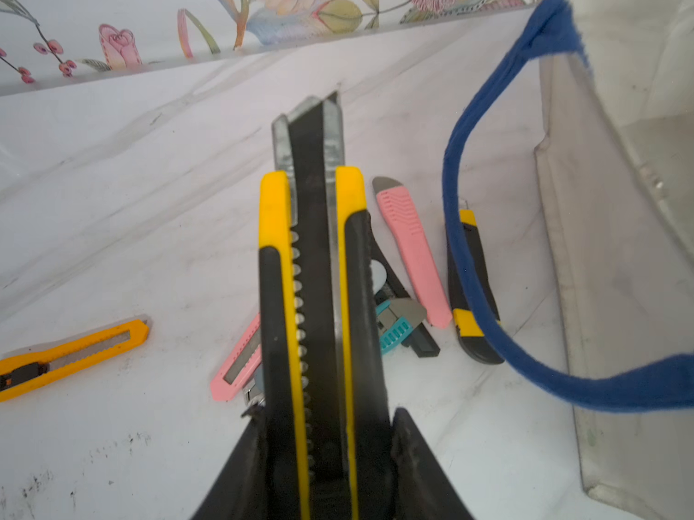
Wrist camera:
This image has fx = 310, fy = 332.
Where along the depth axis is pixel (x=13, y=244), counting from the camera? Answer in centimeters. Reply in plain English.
Pixel (x=13, y=244) appears at a camera distance of 31.8 cm.
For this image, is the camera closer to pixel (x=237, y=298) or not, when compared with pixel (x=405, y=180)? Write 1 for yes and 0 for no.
1
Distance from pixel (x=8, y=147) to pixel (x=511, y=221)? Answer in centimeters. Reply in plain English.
distance from pixel (x=511, y=221) to pixel (x=8, y=147) is roughly 59.8 cm
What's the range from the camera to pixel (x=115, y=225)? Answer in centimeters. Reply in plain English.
The estimated depth of pixel (x=115, y=225) from the camera is 32.7 cm.
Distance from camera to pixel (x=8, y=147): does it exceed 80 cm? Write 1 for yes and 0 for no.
0
